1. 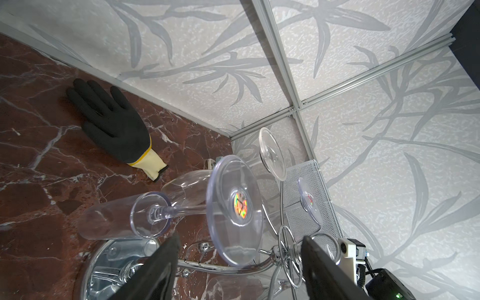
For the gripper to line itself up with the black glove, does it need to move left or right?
left
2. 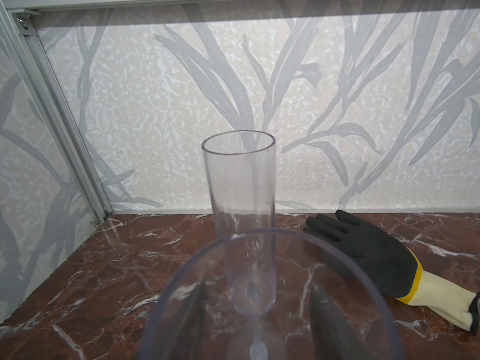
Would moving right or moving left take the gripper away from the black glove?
left
